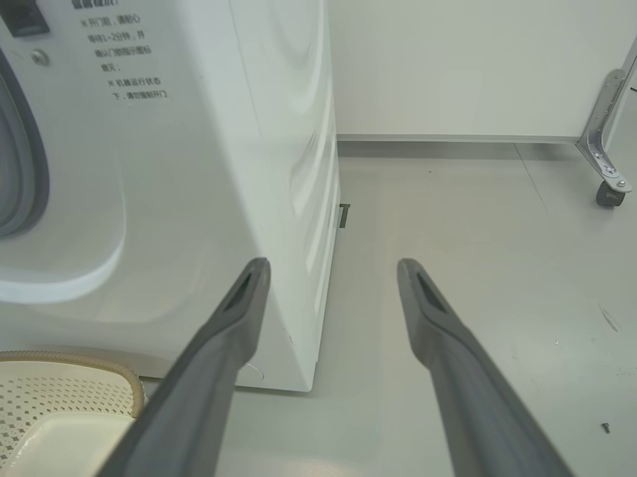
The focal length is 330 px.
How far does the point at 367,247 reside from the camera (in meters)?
0.680

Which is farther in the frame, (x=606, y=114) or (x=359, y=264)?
(x=606, y=114)

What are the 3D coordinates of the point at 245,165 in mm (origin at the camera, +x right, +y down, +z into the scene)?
(-48, -48, 214)

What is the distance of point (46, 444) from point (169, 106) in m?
0.552

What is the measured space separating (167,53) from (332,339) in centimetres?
46.1

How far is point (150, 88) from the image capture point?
0.169 metres

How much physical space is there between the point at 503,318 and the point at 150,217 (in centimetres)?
54.5

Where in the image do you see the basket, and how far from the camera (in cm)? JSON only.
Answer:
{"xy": [109, 388], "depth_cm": 38.4}

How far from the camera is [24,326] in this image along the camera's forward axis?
0.385 metres

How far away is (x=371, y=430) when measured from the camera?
0.422 metres

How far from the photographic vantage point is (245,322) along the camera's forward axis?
8.4 cm

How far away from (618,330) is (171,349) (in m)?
0.670

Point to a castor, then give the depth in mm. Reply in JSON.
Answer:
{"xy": [608, 193], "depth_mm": 683}

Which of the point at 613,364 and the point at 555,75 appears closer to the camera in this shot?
the point at 613,364

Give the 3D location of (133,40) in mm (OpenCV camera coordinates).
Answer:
(-87, -93, 155)

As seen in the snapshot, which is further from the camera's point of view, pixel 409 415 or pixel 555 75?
pixel 555 75

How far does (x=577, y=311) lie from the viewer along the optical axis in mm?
528

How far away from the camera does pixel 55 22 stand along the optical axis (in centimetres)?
16.9

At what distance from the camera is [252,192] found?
0.747ft
